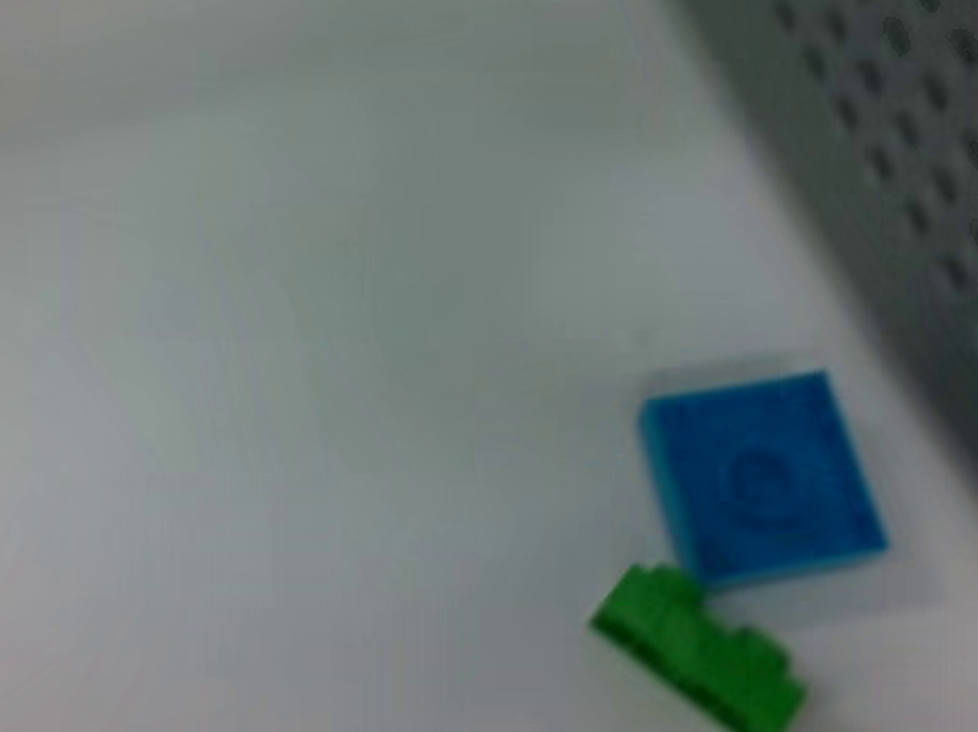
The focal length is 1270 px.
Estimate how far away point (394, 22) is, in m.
0.27
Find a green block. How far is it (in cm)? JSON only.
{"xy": [730, 674], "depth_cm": 19.6}
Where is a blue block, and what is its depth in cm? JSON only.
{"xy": [758, 476], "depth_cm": 21.6}
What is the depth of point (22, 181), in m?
0.25
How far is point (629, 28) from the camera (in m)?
0.27
